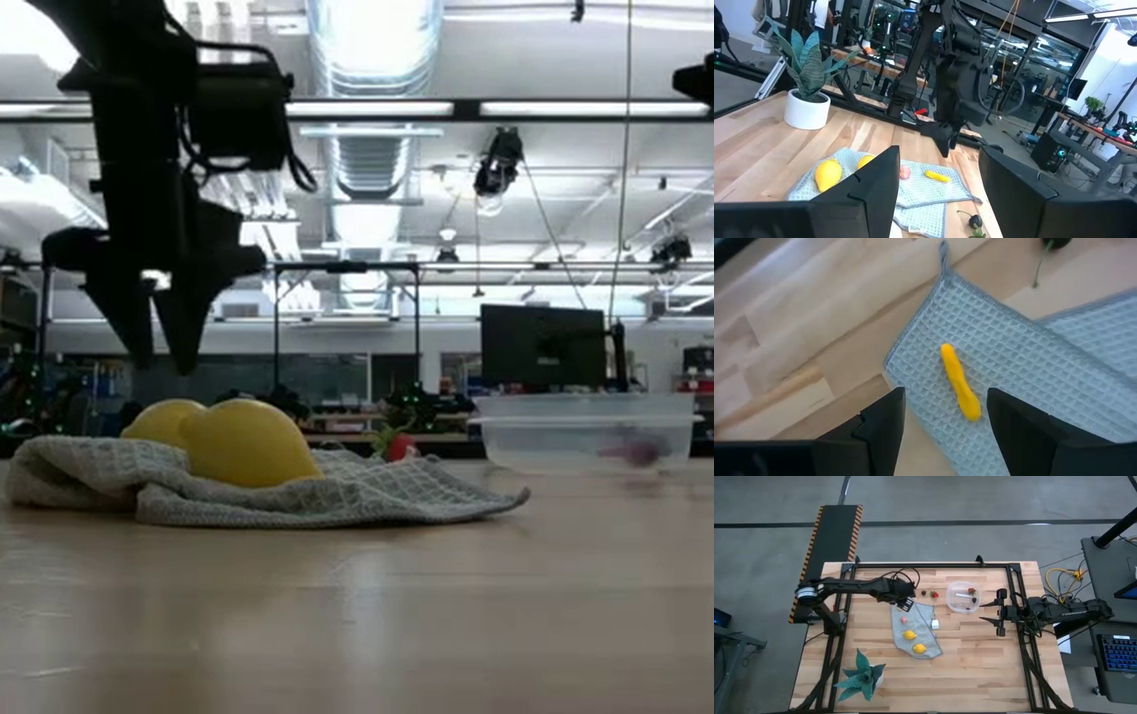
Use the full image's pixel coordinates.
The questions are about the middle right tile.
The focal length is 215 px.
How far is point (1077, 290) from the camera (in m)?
0.22
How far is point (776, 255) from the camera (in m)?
0.27
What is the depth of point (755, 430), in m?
0.27
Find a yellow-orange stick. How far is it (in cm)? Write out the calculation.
Pixel: (959, 381)
Edge pixels: (941, 345), (977, 420)
Apparent size = sqrt((977 - 941)**2 + (420 - 345)**2) = 83 px
Real size ~ 8.4 cm
Distance = focal length * real size / apparent size = 215 * 8.4 / 83 = 21.8 cm
